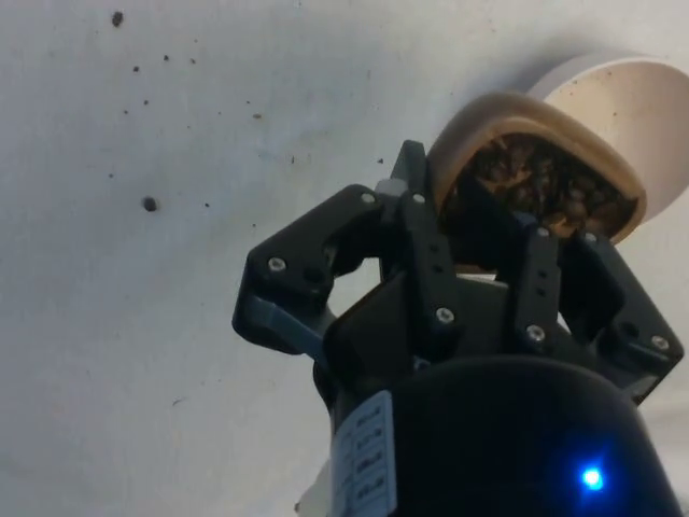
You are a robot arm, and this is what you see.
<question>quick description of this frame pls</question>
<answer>A black robot gripper with a lit blue LED is at a brown container of dark bean-like bits, next to a white bowl on a pale surface scattered with dark crumbs.</answer>
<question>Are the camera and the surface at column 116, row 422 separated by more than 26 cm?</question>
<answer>yes</answer>
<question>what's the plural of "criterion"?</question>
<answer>The plural of "criterion" is "criteria".</answer>
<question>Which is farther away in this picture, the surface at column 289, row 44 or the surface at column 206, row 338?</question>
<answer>surface at column 206, row 338</answer>
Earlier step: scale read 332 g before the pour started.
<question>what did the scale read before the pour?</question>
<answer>332 g</answer>
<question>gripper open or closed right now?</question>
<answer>It looks partly closed, with its fingers around the edge of the brown container.</answer>
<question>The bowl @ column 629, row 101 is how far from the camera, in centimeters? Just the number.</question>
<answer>41.2</answer>
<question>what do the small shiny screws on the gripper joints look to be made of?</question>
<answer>Metal</answer>
